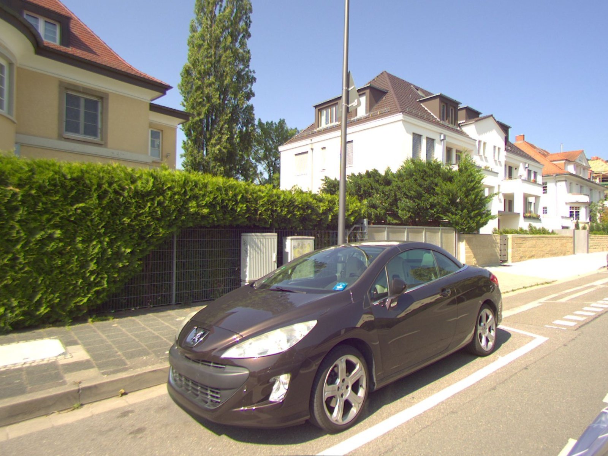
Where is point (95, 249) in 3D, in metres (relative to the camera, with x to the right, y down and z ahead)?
(-3.28, 0.32, 6.01)

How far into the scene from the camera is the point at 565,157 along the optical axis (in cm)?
4744

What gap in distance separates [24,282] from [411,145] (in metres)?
20.7

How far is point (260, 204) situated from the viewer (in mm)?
8438

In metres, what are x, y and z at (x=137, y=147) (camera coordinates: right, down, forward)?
(-6.69, -3.14, 15.30)

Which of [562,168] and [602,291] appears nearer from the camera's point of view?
[602,291]

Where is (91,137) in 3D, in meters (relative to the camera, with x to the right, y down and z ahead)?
(-7.96, -3.26, 14.25)

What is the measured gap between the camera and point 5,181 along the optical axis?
5433 millimetres

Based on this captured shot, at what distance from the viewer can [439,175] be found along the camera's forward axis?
1466cm

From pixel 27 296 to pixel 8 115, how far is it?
27.1 feet

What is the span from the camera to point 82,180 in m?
6.02

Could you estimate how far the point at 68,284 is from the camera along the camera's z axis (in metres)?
5.89

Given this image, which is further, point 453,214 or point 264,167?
point 264,167

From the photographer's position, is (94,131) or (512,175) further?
(512,175)

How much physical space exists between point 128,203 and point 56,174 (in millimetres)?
1100

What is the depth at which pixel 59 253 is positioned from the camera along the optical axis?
5.82 metres

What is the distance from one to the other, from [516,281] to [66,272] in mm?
11834

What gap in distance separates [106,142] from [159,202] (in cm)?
941

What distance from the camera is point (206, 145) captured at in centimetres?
4548

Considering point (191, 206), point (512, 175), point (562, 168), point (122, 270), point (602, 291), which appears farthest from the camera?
point (562, 168)

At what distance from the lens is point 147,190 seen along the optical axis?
6.65 metres

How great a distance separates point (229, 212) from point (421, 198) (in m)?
9.77

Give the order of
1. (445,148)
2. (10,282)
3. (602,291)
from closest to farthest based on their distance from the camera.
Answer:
1. (10,282)
2. (602,291)
3. (445,148)
